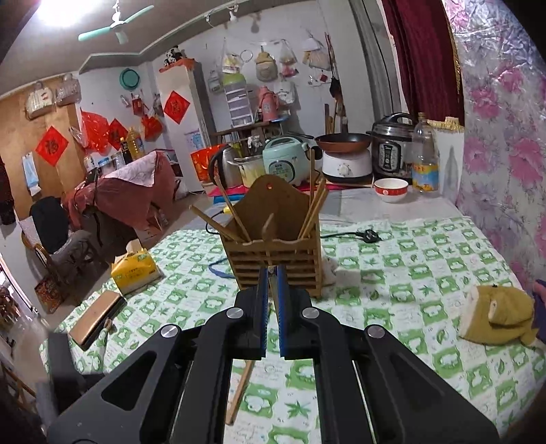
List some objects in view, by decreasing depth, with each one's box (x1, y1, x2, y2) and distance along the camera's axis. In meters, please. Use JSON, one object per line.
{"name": "pink thermos", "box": [259, 86, 279, 121], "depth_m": 1.844}
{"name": "clear plastic oil bottle", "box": [126, 127, 145, 160], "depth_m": 1.488}
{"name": "green rice cooker", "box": [263, 136, 310, 186], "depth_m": 0.847}
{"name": "brown frying pan", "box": [291, 133, 372, 153], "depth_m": 0.723}
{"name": "black electric pressure cooker", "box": [371, 112, 415, 183], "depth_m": 0.697}
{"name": "red white bowl", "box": [374, 178, 408, 203], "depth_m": 0.578}
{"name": "clear plastic oil bottle", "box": [412, 113, 439, 197], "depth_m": 0.554}
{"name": "yellow tissue pack", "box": [111, 239, 161, 295], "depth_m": 0.392}
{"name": "wooden chopstick", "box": [189, 205, 244, 242], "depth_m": 0.299}
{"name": "wooden chopstick", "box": [298, 188, 329, 239], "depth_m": 0.238}

